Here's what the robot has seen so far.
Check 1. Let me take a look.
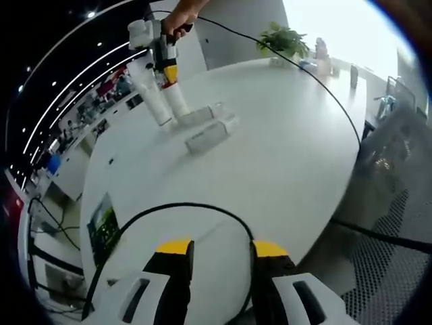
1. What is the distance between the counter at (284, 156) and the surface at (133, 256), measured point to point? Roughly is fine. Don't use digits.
Twenty-nine centimetres.
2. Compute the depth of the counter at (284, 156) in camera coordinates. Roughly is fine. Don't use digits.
Twenty-two centimetres.
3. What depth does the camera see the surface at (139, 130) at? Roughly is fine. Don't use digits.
Forty-five centimetres.
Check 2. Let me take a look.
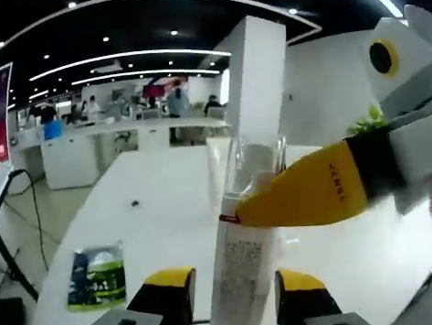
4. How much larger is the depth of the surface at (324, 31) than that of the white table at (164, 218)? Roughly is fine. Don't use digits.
One hundred eighty-nine centimetres.
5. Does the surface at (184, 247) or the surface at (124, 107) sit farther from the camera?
The surface at (124, 107).
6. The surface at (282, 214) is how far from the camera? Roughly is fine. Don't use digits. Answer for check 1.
Sixteen centimetres.
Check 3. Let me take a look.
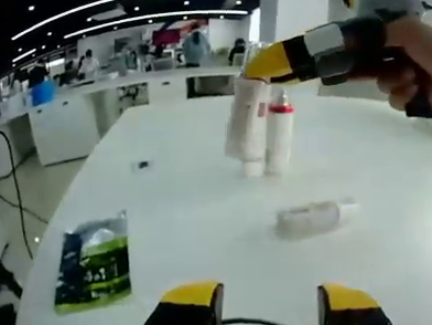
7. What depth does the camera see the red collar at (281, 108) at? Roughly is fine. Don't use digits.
Thirty-seven centimetres.
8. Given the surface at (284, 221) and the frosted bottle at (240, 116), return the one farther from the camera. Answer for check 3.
The surface at (284, 221).
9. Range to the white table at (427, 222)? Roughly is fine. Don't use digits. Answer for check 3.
Twenty-five centimetres.
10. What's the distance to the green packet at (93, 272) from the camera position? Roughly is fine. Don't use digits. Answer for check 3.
Twenty-four centimetres.
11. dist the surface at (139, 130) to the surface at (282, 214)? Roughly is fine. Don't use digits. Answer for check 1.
Fifty-three centimetres.
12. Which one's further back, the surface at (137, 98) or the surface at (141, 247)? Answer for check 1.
The surface at (137, 98).
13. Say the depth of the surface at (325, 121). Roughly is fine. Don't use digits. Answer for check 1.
Twenty-six centimetres.
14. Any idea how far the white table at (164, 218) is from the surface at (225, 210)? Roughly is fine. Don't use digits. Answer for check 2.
Thirty-nine centimetres.
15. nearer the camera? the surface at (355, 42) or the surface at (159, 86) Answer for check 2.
The surface at (355, 42).
